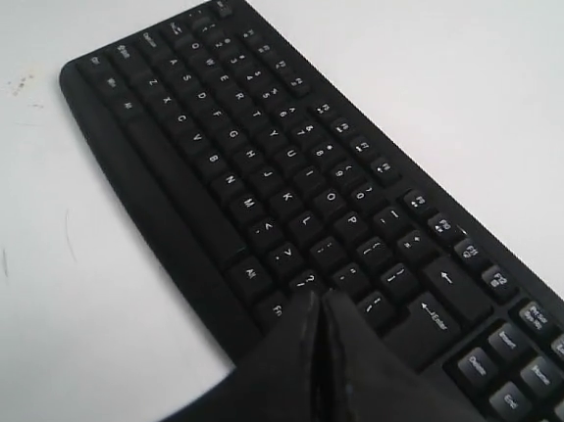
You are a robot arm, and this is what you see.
1. how far do the fingers have to go forward to get to the keyboard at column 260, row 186
Report lengths in inches.
6.0 inches
2. Give me the side offset to the keyboard, measured from the fingertips. Report lengths in inches.
1.1 inches left
